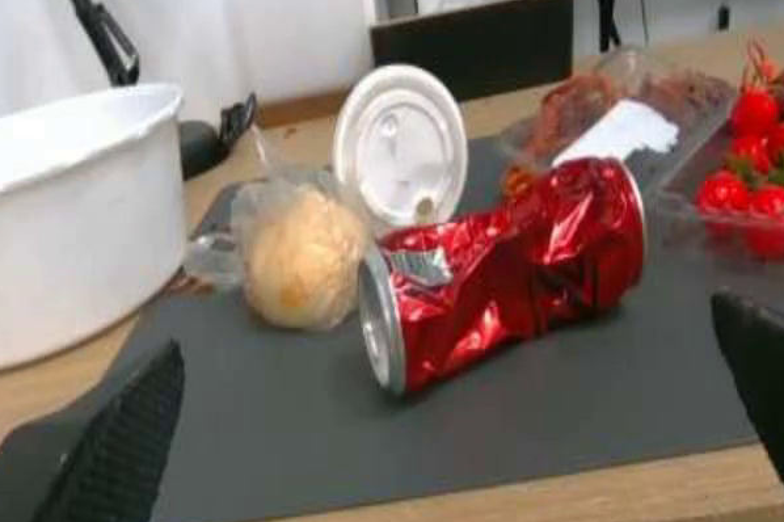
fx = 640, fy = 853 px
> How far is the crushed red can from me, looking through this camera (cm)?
From the viewpoint of this photo, the crushed red can is 29.1 centimetres away.
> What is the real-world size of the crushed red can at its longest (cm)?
Measured end to end, the crushed red can is approximately 13.9 centimetres.
